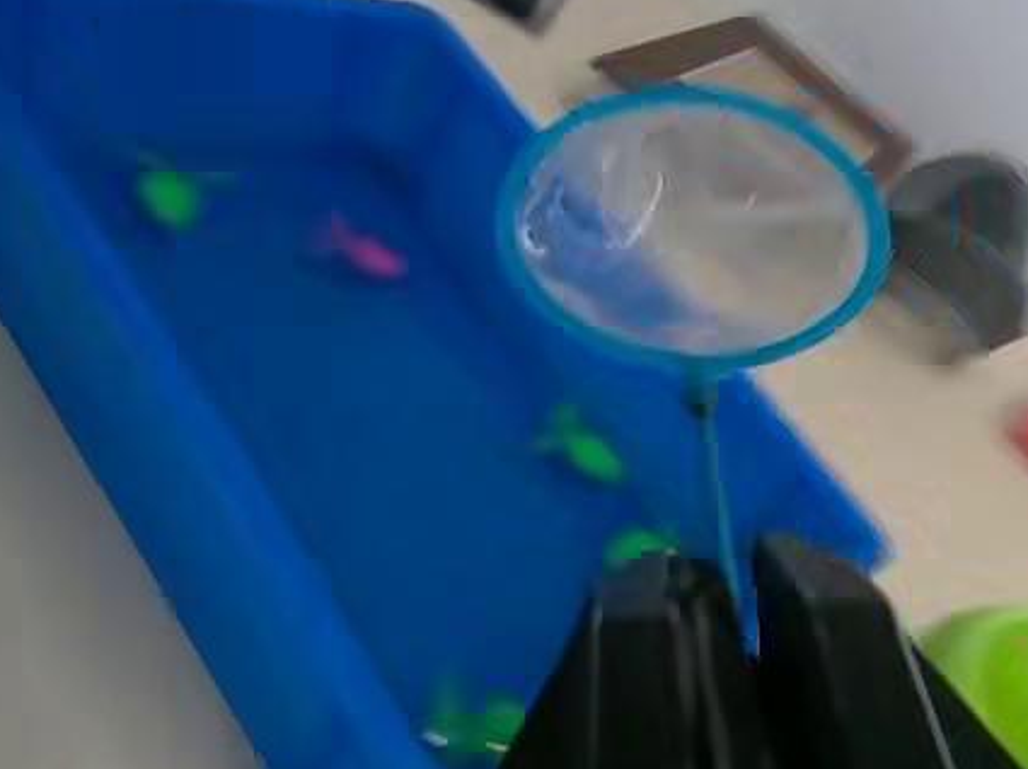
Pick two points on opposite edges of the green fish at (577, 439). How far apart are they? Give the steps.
Physical size ≈ 3.1 cm
Endpoints: (551, 425), (623, 464)
Size in pixels = √((623 - 551)² + (464 - 425)²) = 82 px
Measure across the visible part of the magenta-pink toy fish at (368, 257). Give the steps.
Physical size ≈ 3.2 cm
Endpoints: (327, 230), (397, 277)
Size in pixels = √((397 - 327)² + (277 - 230)²) = 84 px
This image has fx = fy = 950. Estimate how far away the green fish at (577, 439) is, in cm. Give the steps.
Distance from the camera = focal length · physical size / size in pixels = 950 · 3.1 / 82 = 35.9 cm
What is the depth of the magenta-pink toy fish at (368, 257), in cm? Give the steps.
Distance from the camera = focal length · physical size / size in pixels = 950 · 3.2 / 84 = 36.2 cm
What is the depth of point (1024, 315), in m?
0.62
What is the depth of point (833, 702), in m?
0.06
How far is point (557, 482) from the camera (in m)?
0.34
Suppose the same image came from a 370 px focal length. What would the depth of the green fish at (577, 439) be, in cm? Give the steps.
Distance from the camera = focal length · physical size / size in pixels = 370 · 3.1 / 82 = 14.0 cm
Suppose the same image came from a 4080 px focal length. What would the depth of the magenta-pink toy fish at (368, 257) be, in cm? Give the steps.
Distance from the camera = focal length · physical size / size in pixels = 4080 · 3.2 / 84 = 155.4 cm
